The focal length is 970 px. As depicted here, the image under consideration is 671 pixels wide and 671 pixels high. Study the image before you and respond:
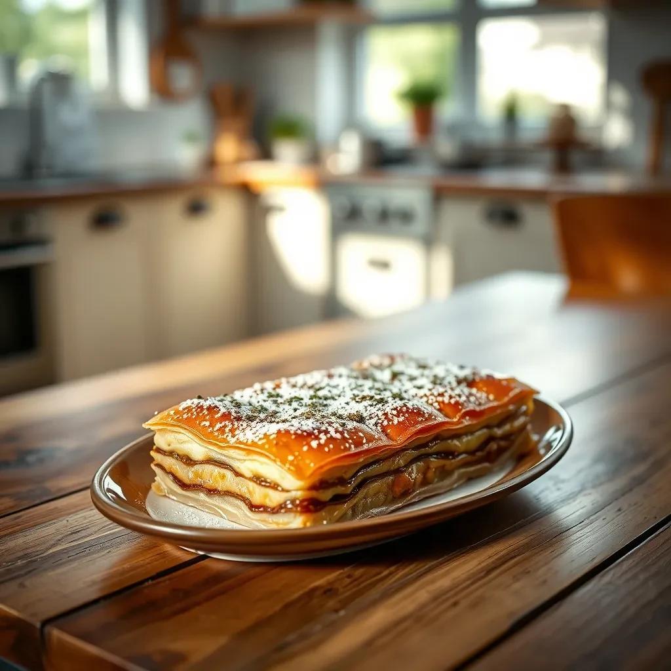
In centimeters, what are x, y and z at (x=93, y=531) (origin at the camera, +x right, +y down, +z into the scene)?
(-19, 15, 76)

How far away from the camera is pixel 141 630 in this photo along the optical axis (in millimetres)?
596

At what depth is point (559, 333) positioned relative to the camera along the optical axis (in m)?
1.45

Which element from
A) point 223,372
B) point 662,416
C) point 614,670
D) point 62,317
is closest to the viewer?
point 614,670

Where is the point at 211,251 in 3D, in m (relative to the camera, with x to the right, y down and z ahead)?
(-0.48, -0.32, 3.70)

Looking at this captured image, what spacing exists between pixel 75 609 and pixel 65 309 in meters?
2.66

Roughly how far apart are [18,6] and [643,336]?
310 cm

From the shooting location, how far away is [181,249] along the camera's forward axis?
11.7 ft

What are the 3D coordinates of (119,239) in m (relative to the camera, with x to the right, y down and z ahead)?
(-0.74, -0.33, 3.30)

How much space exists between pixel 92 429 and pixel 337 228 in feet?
8.69

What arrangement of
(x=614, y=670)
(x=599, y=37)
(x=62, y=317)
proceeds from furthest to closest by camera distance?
(x=599, y=37) > (x=62, y=317) > (x=614, y=670)

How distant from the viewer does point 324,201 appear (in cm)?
364

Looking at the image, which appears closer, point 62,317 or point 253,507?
point 253,507

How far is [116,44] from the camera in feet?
13.4

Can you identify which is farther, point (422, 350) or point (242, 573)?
point (422, 350)

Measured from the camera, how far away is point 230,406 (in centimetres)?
76

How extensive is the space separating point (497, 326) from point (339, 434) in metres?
0.84

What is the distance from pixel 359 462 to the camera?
0.69 metres

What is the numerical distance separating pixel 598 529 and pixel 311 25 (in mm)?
3849

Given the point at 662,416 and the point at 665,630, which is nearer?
the point at 665,630

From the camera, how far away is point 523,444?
87 centimetres

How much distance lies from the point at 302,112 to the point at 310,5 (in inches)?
23.7

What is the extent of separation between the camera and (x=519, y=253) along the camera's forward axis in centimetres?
317
